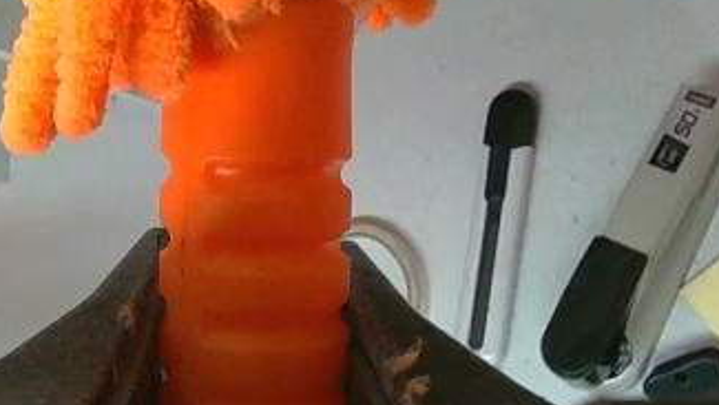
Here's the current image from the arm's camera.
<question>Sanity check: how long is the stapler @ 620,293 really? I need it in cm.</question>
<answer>About 14 cm</answer>
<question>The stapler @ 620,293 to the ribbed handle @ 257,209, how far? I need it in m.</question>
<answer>About 0.32 m</answer>
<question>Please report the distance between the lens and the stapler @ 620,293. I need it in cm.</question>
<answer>About 38 cm</answer>
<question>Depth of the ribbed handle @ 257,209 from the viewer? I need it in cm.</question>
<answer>About 10 cm</answer>
